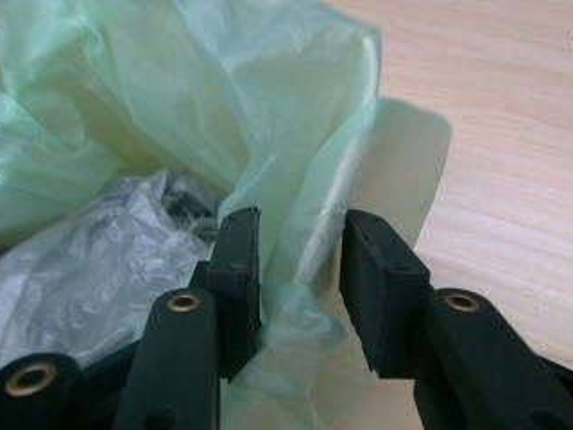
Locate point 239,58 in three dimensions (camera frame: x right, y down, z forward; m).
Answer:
(-0.015, -0.049, 0.122)

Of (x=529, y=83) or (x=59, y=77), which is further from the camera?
(x=529, y=83)

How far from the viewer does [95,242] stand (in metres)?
0.15

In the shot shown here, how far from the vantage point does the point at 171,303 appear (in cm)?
6.8

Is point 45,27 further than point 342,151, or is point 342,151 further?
point 45,27

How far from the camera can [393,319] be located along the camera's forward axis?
0.251 ft

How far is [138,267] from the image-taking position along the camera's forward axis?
0.12m

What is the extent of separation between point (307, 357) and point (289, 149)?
6.8 centimetres

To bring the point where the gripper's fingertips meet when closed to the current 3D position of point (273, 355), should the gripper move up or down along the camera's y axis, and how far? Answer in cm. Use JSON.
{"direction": "down", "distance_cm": 2.3}

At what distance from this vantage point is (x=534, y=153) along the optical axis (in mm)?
239

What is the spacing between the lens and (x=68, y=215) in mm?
164

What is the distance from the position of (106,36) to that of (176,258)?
0.09m

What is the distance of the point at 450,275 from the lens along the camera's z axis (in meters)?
0.22

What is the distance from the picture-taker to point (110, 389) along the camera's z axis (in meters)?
0.06

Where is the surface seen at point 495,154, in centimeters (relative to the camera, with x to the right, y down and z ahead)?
(12.7, -3.7, 24.3)

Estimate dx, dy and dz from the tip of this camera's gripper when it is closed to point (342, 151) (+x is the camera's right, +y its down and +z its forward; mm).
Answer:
(11, -22, -15)

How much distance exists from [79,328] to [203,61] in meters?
0.09

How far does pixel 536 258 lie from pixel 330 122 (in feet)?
0.52

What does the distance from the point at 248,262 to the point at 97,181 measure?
0.13 metres

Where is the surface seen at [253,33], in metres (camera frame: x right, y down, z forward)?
(-0.010, -0.057, 0.121)

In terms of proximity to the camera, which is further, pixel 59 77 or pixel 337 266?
pixel 59 77

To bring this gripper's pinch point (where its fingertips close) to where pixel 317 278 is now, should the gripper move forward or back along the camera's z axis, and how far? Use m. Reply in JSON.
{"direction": "back", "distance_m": 0.018}

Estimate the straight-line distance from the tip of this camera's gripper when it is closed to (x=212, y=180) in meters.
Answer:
0.07

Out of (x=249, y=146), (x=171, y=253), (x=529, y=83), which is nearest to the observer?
(x=171, y=253)

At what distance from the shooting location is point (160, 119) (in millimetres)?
157

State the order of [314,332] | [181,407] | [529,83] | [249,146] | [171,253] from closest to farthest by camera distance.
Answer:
[181,407] < [314,332] < [171,253] < [249,146] < [529,83]
